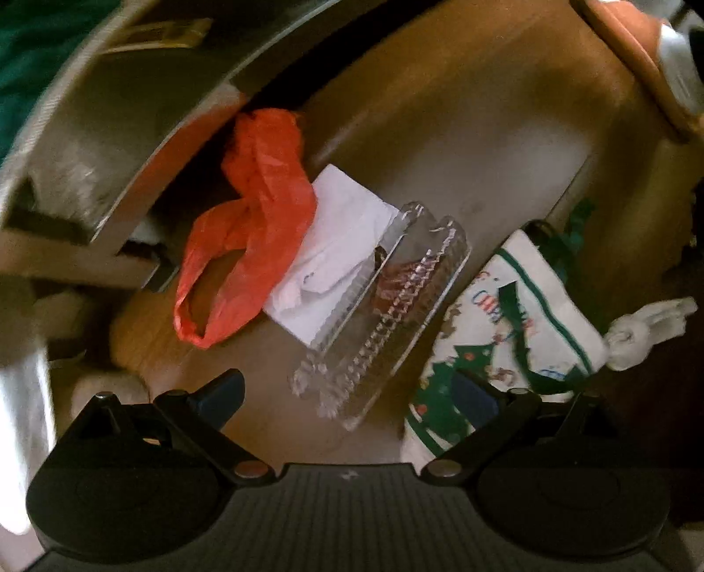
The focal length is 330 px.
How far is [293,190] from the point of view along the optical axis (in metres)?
0.234

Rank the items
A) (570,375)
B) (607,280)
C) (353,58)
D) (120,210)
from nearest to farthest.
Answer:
(120,210)
(570,375)
(607,280)
(353,58)

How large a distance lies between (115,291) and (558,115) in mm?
504

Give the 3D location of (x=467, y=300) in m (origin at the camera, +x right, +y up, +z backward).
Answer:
(0.089, -0.006, -0.236)

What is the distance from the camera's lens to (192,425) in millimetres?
75

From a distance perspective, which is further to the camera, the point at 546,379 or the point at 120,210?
the point at 546,379

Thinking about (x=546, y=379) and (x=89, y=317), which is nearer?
(x=546, y=379)

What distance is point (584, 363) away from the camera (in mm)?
213

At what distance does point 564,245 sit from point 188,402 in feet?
0.931

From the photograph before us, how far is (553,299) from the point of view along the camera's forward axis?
227 mm

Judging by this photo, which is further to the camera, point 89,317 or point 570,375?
point 89,317

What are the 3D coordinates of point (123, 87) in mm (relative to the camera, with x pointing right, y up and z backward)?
(-174, 158, -173)

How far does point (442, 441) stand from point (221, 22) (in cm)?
33.9

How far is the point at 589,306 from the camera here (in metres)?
0.231

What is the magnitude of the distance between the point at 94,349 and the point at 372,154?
1.186ft

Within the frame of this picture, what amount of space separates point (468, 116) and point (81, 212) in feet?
1.090

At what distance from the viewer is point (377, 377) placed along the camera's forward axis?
0.726 feet

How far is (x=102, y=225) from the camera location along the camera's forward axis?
171mm

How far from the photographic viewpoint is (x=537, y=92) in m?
0.256

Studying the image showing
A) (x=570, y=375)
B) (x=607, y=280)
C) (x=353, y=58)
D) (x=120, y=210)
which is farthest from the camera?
(x=353, y=58)

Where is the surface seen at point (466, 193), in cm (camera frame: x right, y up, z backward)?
(10.0, 8.3, -25.8)

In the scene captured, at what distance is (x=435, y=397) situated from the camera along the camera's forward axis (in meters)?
0.210

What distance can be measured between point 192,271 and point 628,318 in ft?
1.281
